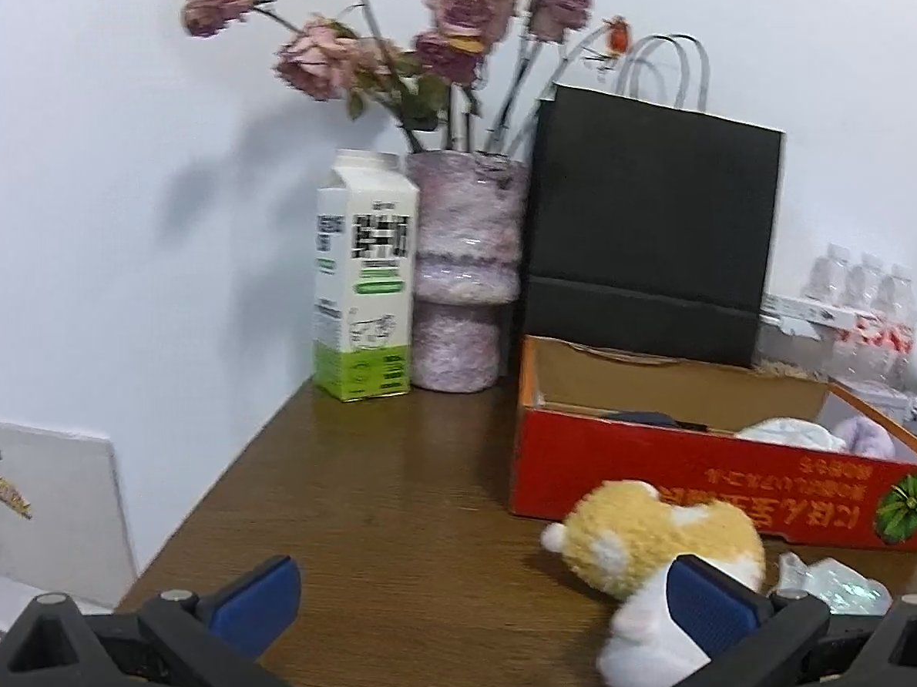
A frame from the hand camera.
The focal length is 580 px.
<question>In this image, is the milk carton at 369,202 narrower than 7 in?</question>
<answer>yes</answer>
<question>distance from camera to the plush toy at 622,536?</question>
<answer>roughly 10.2 in</answer>
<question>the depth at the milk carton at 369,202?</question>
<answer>roughly 18.6 in</answer>
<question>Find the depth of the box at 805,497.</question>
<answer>roughly 13.0 in</answer>
